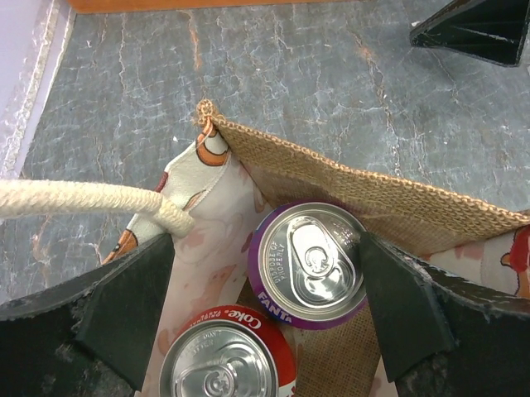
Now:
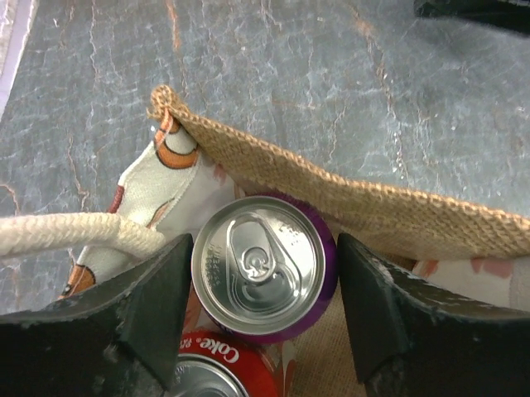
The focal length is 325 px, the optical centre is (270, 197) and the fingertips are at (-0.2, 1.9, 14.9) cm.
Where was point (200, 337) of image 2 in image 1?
[228, 309]
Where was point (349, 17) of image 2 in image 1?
[353, 44]
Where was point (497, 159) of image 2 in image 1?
[484, 170]
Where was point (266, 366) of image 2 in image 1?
[286, 342]
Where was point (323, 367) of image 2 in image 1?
[328, 356]
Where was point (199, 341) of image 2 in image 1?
[227, 312]
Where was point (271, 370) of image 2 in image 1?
[289, 347]
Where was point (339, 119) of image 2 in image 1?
[343, 133]
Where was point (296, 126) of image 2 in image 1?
[304, 139]
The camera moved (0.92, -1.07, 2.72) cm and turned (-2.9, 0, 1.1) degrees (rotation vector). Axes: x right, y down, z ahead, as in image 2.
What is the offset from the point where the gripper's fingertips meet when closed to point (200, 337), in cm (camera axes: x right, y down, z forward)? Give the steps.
Match in image 1: (228, 309)
Lens distortion: small
Without the rotation = (228, 309) rotated by (2.9, 0, -1.1) degrees = (231, 292)
Parallax in y = 292 - 337 = -45 px
Pixels from centre = 292 - 197 = 95 px
Depth = (focal length × move down - pixels from centre × move ahead) / parallax = (325 × (-1.07) - 95 × 2.72) / (-45) = (-347.75 - 258.4) / (-45) = -606.15 / (-45) = 13.5 cm
Right of the camera = (x - centre x) × depth / focal length = (200 - 270) × 13.5 / 325 = -2.9 cm
Down from the camera = (y - centre y) × depth / focal length = (337 - 197) × 13.5 / 325 = 5.8 cm
From the fingertips = (right, down, depth) - fingertips = (-2.9, 5.8, 13.5) - (-0.2, 1.9, 14.9) = (-2.7, 3.9, -1.4) cm
Would closing now pinch that exact spot? maybe
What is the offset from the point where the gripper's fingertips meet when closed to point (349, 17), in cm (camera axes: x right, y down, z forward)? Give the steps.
Match in image 1: (353, 44)
Lens distortion: small
Without the rotation = (353, 44) rotated by (2.9, 0, -1.1) degrees = (352, 22)
Parallax in y = 22 - 17 = 5 px, too small to triangulate
Estimated depth ≈ 27.7 cm
Right of the camera ≈ 6.9 cm
Down from the camera ≈ -15.6 cm
From the fingertips = (right, down, depth) - fingertips = (6.9, -15.6, 27.7) - (-0.2, 1.9, 14.9) = (7.1, -17.5, 12.8) cm
Would closing now pinch that exact spot? no
